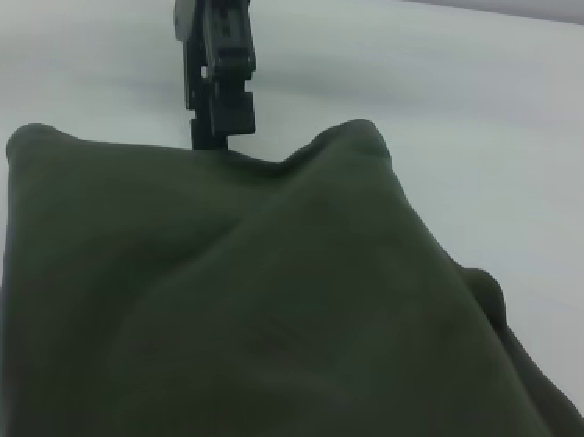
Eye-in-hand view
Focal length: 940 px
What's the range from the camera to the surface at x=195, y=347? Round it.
33 cm.
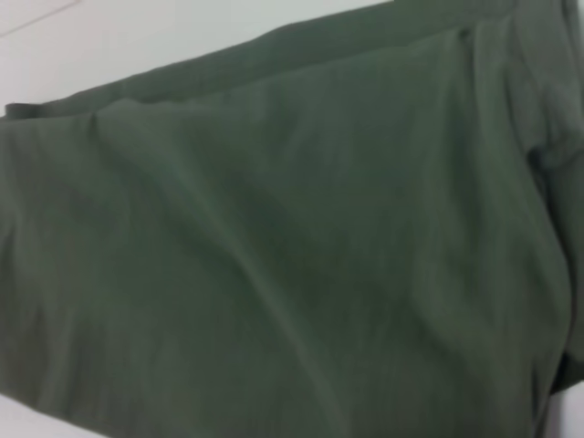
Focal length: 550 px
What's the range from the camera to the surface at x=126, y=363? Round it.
31 cm.
